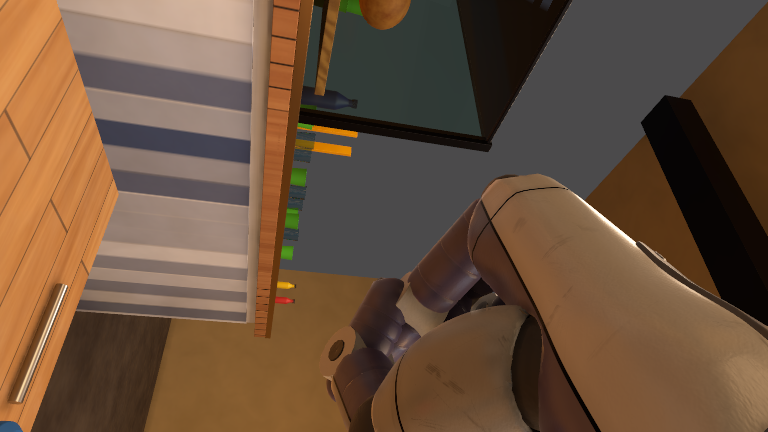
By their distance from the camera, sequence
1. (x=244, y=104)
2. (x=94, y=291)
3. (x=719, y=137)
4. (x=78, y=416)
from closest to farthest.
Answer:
(x=244, y=104)
(x=94, y=291)
(x=78, y=416)
(x=719, y=137)

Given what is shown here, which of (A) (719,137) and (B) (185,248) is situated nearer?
(B) (185,248)

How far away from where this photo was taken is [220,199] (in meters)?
1.82

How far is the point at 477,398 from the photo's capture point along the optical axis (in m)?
0.09

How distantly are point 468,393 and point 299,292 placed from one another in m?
6.10

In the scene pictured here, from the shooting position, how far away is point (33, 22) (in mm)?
559

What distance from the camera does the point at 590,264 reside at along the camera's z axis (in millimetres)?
95

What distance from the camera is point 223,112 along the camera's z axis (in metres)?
1.48

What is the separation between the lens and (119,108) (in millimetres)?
1455

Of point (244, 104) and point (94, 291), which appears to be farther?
point (94, 291)

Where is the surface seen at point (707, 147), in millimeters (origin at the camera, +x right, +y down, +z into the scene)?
(1949, -413, 2974)

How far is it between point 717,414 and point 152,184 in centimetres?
189.0

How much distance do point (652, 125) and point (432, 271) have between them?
11.999 ft

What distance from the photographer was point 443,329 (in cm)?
10.6

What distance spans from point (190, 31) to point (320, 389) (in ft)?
15.78

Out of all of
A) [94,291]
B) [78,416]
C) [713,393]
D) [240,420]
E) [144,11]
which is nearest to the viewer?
[713,393]

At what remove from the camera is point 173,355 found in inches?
207.86

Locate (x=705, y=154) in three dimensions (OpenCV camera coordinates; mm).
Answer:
(1907, -365, 2926)

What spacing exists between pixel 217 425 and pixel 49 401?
2.66 m

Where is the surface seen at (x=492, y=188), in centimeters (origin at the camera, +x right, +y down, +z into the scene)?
(3.0, -0.8, 13.7)

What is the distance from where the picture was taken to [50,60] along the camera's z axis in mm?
607

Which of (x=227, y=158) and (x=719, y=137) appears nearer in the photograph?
(x=227, y=158)

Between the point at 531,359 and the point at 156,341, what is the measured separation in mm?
5457
